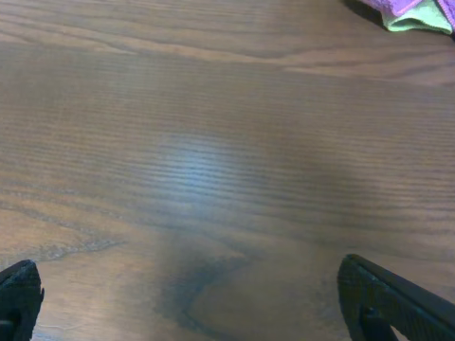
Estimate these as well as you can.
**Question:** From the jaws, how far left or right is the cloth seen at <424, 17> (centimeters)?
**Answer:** 23.6 right

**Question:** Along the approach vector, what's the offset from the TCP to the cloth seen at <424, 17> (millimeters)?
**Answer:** 265

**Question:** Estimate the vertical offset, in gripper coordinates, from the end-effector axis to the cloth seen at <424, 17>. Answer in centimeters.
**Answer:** 8.3 up

